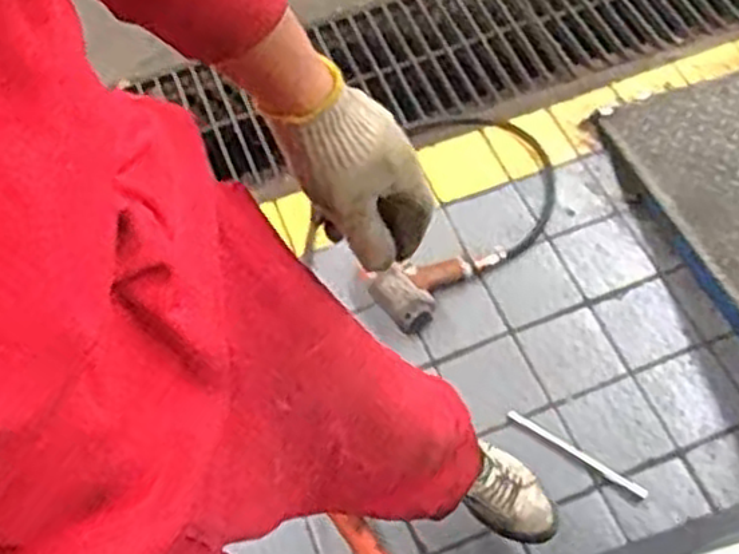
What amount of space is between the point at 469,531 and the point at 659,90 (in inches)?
41.41

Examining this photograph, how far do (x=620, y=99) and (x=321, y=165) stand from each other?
146.1 centimetres

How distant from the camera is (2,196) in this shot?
301 mm

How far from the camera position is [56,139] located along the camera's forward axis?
331mm

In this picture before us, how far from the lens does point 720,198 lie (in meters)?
1.653

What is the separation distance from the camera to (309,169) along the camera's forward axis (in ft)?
1.916

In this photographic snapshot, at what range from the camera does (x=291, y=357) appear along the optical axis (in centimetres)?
64.1

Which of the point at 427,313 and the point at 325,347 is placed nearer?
the point at 325,347

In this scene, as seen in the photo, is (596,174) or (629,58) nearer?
(596,174)

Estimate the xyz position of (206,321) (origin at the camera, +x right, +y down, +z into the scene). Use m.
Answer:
(-0.082, 0.023, 0.458)

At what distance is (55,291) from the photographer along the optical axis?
0.323 metres

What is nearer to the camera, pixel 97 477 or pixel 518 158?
pixel 97 477

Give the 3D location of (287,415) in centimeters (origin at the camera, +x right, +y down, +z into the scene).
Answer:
(-5.9, 9.9, 64.9)

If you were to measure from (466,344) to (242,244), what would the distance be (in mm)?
1070

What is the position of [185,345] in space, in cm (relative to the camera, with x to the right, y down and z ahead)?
(-9.0, 3.4, 44.5)

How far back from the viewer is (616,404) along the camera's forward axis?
1.530 m

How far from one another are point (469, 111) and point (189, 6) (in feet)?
5.043

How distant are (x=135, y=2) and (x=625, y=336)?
1.275 metres

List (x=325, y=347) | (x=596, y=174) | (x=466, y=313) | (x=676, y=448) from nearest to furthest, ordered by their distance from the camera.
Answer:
(x=325, y=347)
(x=676, y=448)
(x=466, y=313)
(x=596, y=174)

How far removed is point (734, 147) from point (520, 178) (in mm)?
409

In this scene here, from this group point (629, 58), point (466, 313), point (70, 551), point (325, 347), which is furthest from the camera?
point (629, 58)

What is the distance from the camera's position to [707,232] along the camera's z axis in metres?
1.602

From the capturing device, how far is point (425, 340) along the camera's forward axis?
5.247 feet
